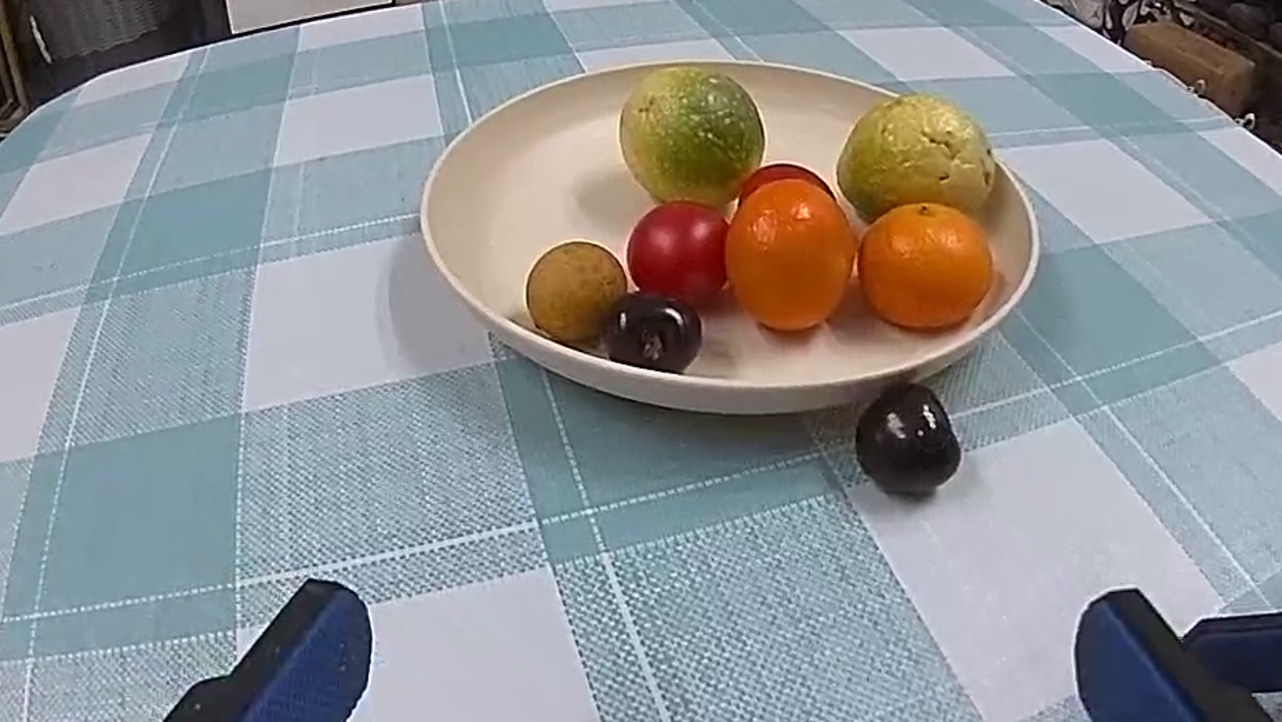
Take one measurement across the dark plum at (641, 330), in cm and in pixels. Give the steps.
Physical size ≈ 2.5 cm
Edges: (606, 323), (701, 342)
Size in pixels = √((701 − 606)² + (342 − 323)²) = 97 px
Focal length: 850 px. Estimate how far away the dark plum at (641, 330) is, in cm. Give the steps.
Depth = focal length × physical size / size in pixels = 850 × 2.5 / 97 = 21.9 cm
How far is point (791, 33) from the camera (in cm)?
45.0
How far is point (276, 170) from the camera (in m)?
0.316
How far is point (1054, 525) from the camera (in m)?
0.201
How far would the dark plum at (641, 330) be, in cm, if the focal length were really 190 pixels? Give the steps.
Depth = focal length × physical size / size in pixels = 190 × 2.5 / 97 = 4.9 cm
